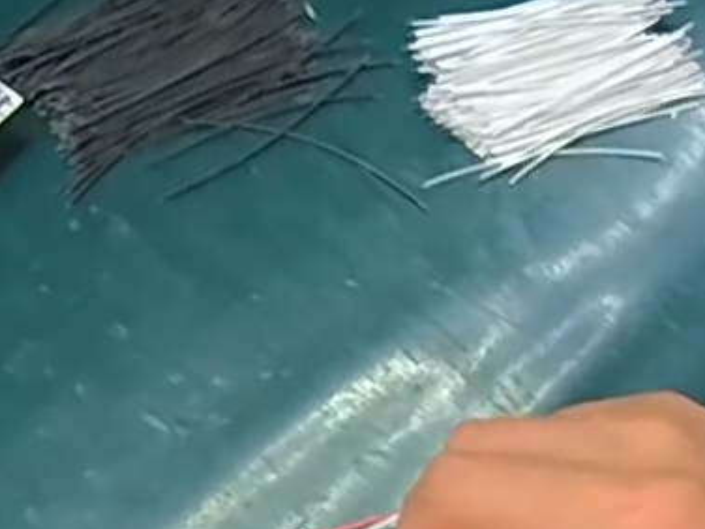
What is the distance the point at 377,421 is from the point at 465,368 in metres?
0.031

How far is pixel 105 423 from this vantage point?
1.058 ft

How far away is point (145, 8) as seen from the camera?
375mm

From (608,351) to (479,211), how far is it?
0.199 ft

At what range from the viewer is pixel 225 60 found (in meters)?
0.370

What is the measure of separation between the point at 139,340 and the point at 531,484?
0.139 metres

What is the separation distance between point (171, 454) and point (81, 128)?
0.112 meters

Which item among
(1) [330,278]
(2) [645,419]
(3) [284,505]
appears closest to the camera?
(2) [645,419]

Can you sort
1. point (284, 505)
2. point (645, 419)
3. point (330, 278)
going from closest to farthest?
point (645, 419), point (284, 505), point (330, 278)

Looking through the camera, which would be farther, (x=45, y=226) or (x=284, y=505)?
(x=45, y=226)

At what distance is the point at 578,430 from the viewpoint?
254 millimetres

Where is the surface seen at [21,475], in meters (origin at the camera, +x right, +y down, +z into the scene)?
(-0.094, 0.060, 0.315)

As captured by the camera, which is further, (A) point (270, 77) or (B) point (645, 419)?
(A) point (270, 77)

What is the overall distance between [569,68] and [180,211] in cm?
13.8

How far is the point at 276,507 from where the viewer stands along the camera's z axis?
31.0cm

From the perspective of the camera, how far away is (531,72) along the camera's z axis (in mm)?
362

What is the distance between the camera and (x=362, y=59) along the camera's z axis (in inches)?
14.60

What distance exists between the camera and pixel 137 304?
33.7 centimetres

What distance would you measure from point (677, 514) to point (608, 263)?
125mm

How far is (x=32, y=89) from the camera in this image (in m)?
0.361

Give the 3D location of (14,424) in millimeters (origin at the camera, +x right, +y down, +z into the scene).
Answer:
(-98, 46, 321)

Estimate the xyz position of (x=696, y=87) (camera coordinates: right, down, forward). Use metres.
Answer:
(0.117, -0.060, 0.362)

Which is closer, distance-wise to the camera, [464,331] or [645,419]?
[645,419]
